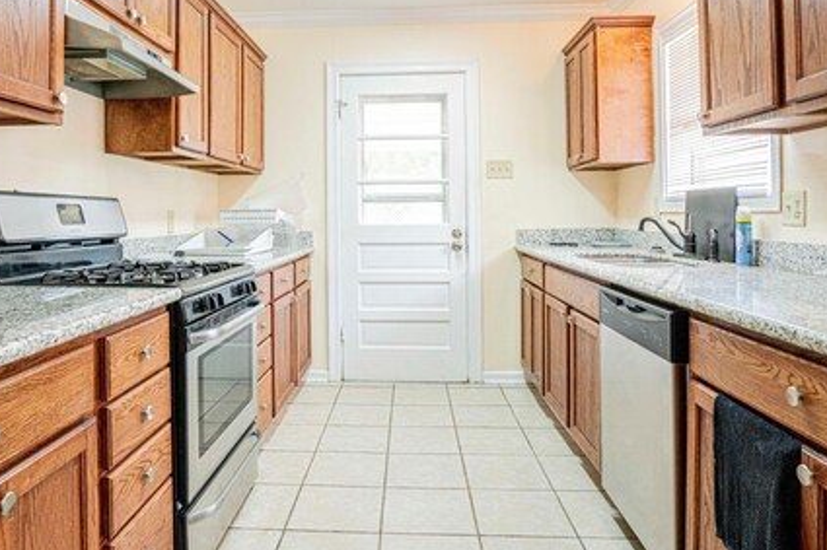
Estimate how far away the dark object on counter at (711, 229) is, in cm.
228.7
